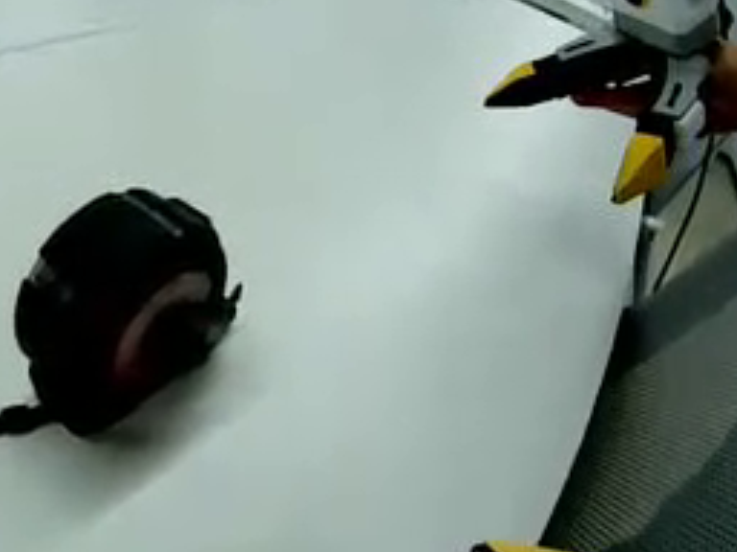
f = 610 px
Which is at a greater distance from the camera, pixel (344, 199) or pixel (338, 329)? pixel (344, 199)
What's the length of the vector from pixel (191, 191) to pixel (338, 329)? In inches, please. 5.6 inches
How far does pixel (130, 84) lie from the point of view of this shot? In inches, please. 19.2 inches
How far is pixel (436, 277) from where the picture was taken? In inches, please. 15.3 inches
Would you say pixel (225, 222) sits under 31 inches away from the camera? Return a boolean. true
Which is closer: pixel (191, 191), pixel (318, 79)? pixel (191, 191)
